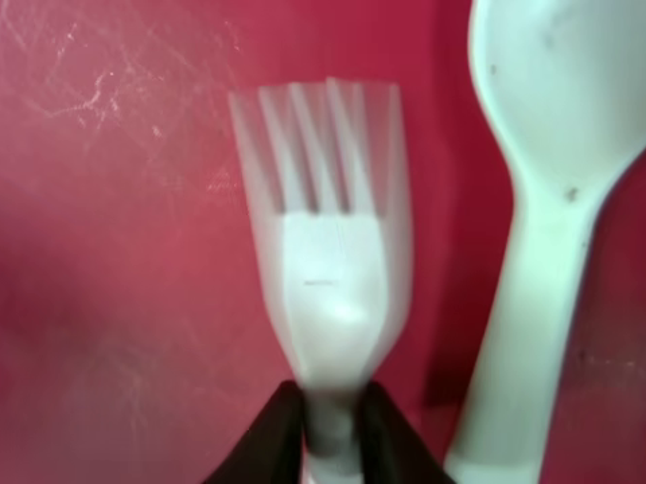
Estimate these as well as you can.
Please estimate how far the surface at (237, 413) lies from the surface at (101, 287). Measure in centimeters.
4.5cm
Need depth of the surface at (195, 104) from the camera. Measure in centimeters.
8.5cm
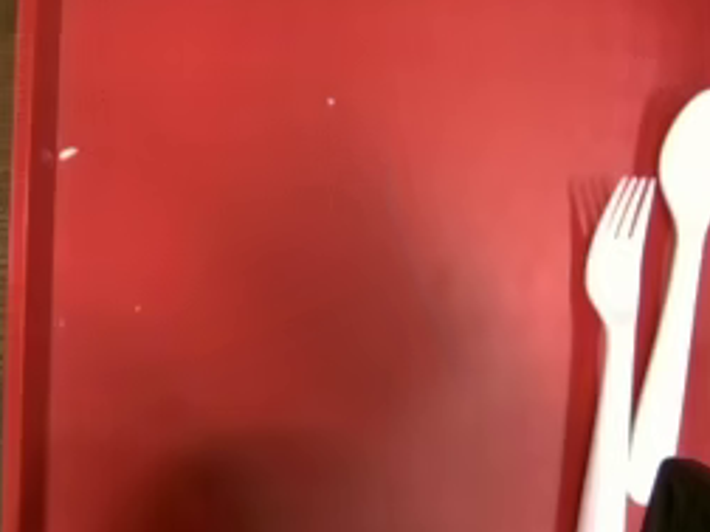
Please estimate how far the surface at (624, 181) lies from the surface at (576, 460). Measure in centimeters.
10.6cm
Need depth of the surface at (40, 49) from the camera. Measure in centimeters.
25.3cm
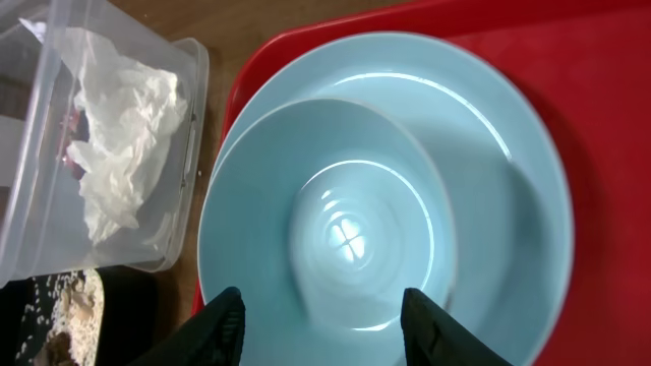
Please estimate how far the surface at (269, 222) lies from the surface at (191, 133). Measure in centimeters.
11.0cm
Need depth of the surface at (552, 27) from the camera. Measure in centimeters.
14.0cm
